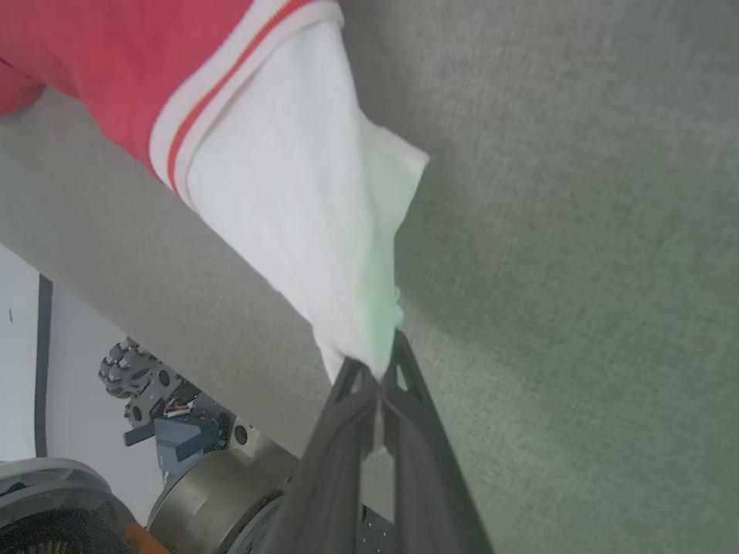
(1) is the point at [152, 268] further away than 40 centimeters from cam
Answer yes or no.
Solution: no
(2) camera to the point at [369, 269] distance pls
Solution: It's roughly 9.0 centimeters from the lens.
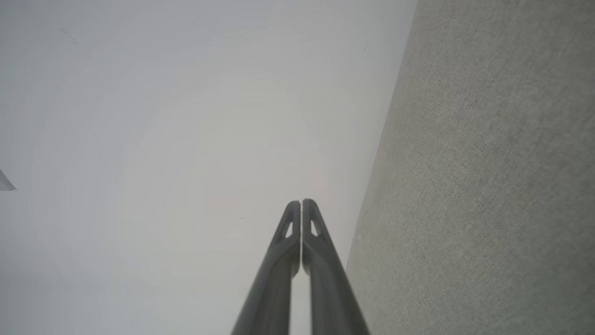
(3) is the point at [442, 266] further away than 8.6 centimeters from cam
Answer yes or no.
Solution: yes
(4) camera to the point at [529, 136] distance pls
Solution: It's roughly 12.7 centimeters from the lens.
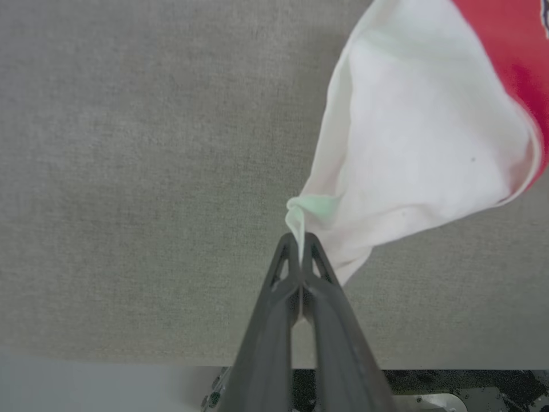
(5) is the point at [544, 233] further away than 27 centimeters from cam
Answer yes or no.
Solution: no
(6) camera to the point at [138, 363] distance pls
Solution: It's roughly 18.8 centimeters from the lens.
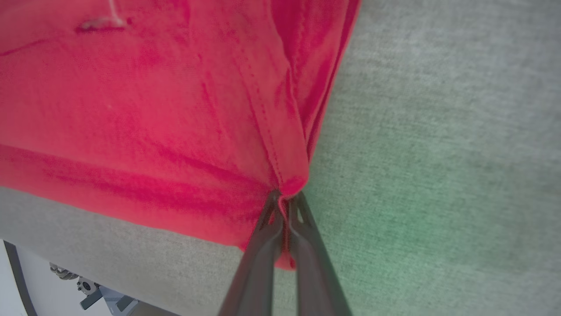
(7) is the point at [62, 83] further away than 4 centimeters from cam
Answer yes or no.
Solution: yes
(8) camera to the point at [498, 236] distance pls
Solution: It's roughly 8.1 centimeters from the lens.
